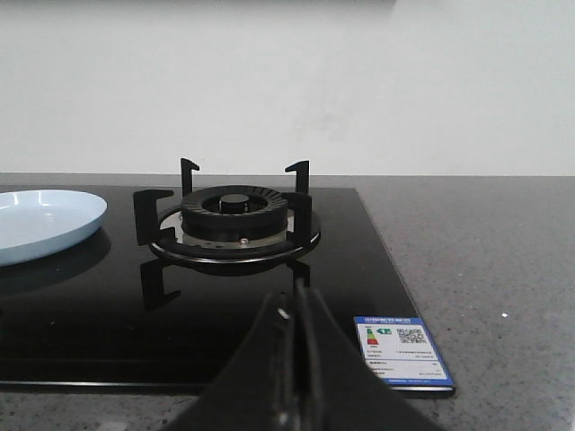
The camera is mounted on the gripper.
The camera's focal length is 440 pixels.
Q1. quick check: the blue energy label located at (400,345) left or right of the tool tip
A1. I'm going with right.

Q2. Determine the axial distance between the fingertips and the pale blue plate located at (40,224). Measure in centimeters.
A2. 33.2 centimeters more.

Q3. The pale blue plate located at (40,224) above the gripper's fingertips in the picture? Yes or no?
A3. Yes.

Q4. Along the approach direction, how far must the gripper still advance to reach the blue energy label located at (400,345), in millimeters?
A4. Approx. 127 millimeters.

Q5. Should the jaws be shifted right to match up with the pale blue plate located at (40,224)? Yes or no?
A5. no

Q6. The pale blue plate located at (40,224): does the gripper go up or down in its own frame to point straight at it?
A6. The gripper should go down.

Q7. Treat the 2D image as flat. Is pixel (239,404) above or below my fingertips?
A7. In the 2D image, pixel (239,404) is below the fingertips.

